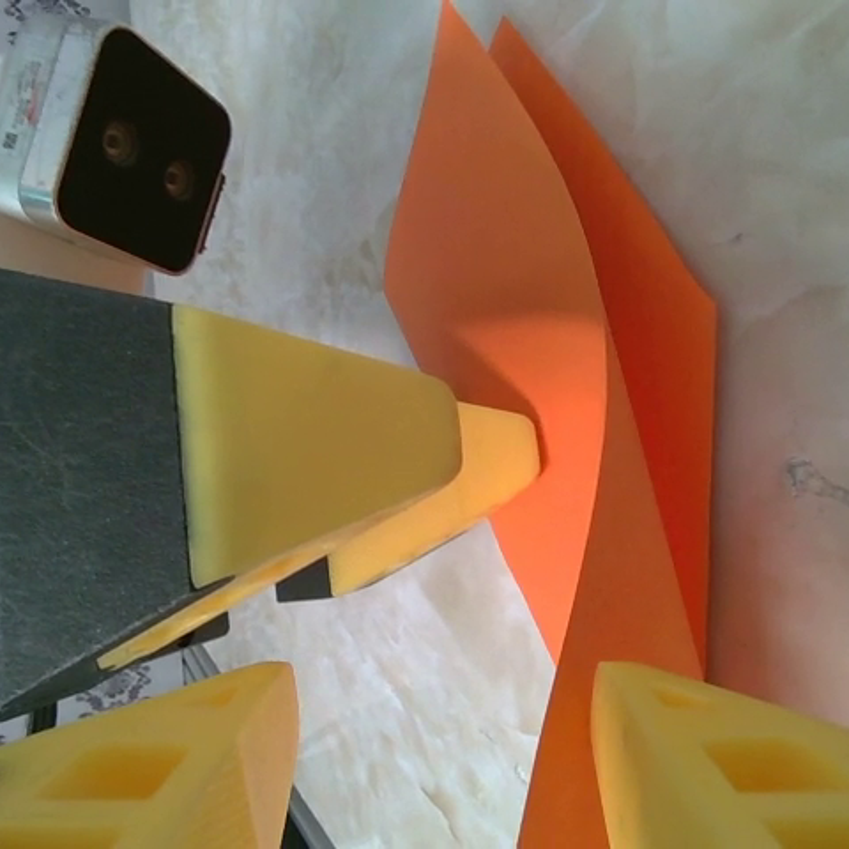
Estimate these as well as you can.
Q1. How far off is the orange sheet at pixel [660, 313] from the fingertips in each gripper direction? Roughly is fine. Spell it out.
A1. right: forty-one millimetres / up: thirty-five millimetres / forward: sixty-one millimetres

